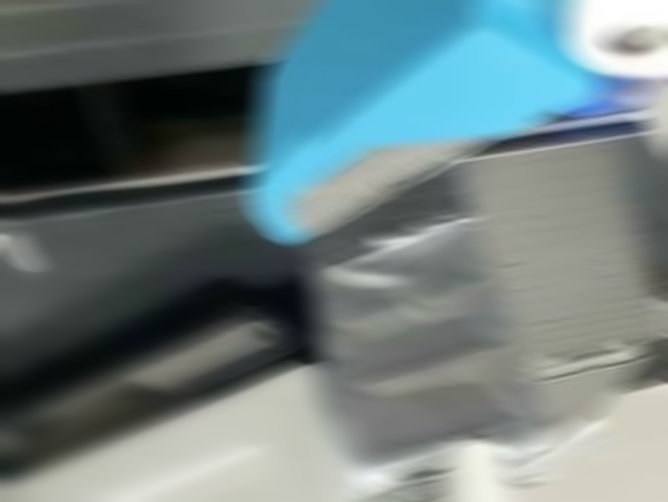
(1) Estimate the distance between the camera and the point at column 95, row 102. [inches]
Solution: approximately 13.3 inches
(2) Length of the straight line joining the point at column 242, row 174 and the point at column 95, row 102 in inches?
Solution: approximately 2.6 inches
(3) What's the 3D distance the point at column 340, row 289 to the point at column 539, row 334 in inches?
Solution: approximately 8.3 inches
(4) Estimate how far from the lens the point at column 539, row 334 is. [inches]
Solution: approximately 21.0 inches
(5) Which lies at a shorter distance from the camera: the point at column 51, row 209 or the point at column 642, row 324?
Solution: the point at column 51, row 209
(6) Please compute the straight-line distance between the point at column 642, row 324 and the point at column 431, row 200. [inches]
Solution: approximately 10.6 inches
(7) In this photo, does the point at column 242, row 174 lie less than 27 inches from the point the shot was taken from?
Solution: yes
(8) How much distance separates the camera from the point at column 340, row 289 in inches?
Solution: approximately 15.1 inches
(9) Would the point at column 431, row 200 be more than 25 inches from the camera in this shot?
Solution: no
